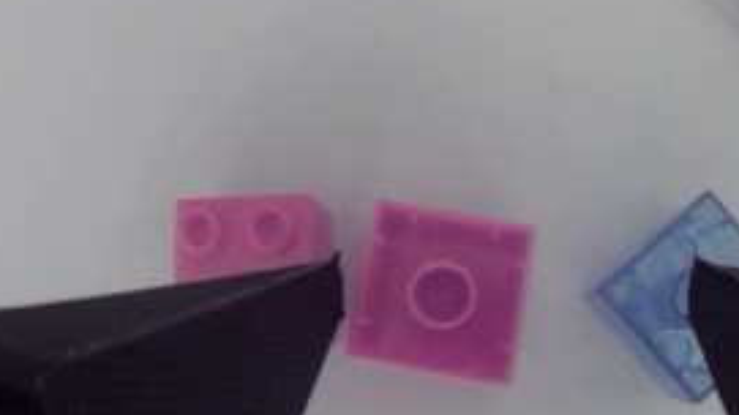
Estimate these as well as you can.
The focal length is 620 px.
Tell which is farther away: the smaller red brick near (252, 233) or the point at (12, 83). The point at (12, 83).
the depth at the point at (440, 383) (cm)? 13.4 cm.
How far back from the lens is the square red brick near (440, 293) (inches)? 4.7 in.
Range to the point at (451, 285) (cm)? 12.0 cm.
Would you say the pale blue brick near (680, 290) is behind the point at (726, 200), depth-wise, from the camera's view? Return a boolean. False
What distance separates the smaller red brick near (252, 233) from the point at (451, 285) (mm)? 41 mm.
